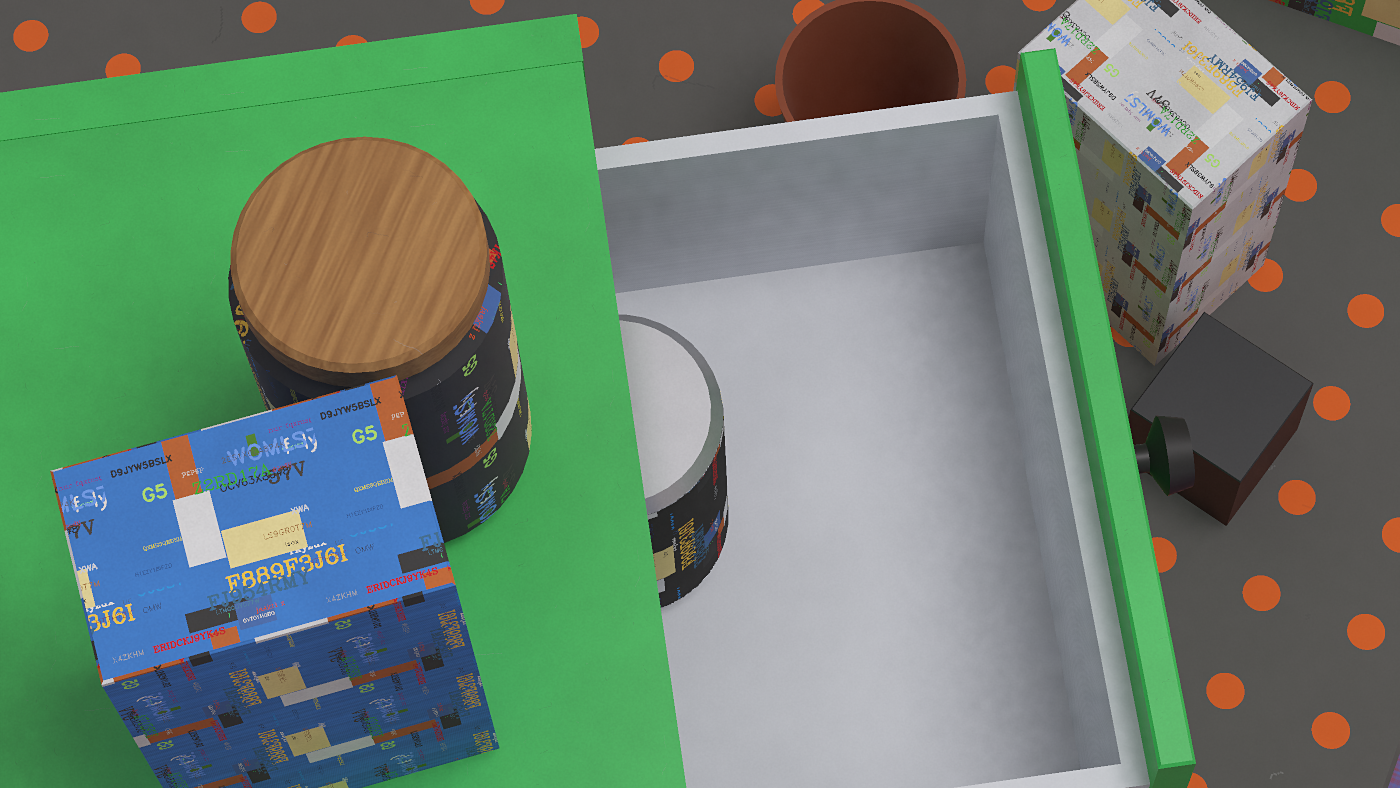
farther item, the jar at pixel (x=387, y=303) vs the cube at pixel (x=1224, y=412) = cube
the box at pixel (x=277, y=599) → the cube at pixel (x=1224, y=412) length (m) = 0.6
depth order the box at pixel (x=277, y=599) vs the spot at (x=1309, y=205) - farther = spot at (x=1309, y=205)
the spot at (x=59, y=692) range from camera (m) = 1.2
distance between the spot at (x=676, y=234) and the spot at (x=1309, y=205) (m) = 0.4
